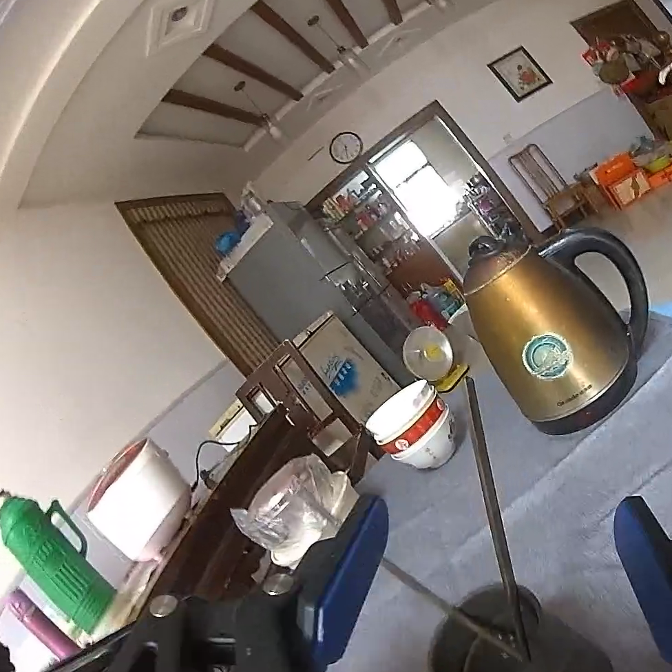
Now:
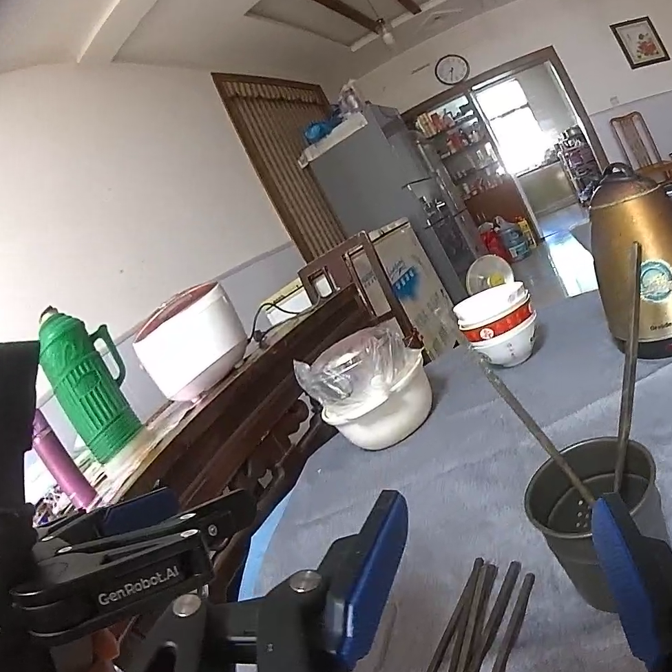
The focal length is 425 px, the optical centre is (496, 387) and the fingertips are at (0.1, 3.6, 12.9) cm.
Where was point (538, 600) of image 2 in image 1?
out of view
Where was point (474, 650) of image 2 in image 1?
out of view
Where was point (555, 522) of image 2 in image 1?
out of view
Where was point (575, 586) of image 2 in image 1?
out of view
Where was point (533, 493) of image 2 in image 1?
[436, 654]
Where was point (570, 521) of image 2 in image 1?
[494, 665]
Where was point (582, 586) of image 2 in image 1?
out of view
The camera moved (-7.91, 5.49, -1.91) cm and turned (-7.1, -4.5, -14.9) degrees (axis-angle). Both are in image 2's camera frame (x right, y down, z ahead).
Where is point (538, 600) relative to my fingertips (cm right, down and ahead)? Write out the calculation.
Match in image 1: out of view, so can't triangulate
Estimated depth ≈ 29.6 cm
Right of the camera ≈ 3.2 cm
Down from the camera ≈ 16.3 cm
From the fingertips = (right, down, depth) − fingertips = (3.2, 16.3, 29.6) − (0.1, 3.6, 12.9) = (3.1, 12.7, 16.7) cm
Would closing now pinch that exact spot? no
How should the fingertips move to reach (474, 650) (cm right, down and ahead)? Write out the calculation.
Match in image 1: out of view, so can't triangulate
Estimated depth ≈ 27.4 cm
Right of the camera ≈ -1.6 cm
Down from the camera ≈ 19.7 cm
From the fingertips = (right, down, depth) − fingertips = (-1.6, 19.7, 27.4) − (0.1, 3.6, 12.9) = (-1.7, 16.1, 14.5) cm
Would closing now pinch that exact spot? no
